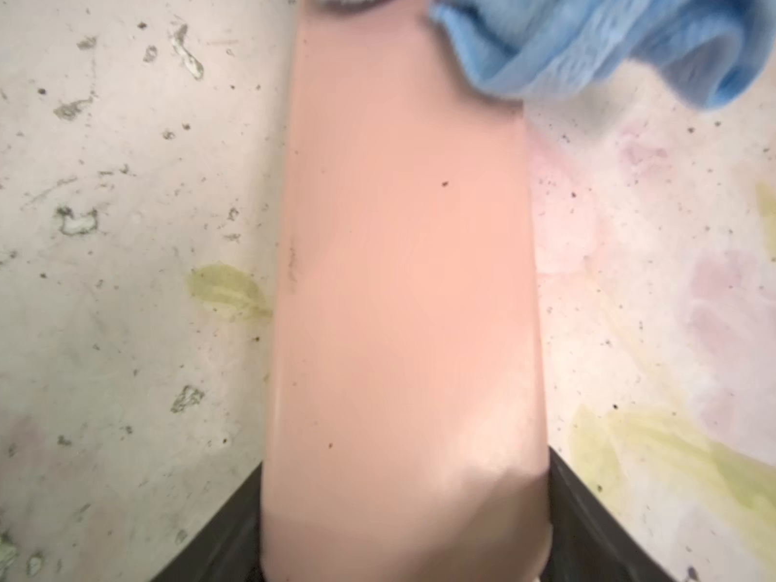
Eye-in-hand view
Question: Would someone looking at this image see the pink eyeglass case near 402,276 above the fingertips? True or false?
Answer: True

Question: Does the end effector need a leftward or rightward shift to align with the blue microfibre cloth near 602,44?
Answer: Right

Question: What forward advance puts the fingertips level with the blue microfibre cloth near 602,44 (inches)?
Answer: 1.3 in

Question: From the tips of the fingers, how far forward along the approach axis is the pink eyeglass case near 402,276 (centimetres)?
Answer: 1.7 cm

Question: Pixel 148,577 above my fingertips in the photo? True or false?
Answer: False

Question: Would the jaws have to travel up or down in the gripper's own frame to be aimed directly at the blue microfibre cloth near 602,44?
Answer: Up

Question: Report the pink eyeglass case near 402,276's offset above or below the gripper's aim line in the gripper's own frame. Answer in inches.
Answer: Up: 2.0 in

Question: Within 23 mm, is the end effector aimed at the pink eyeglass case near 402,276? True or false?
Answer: False

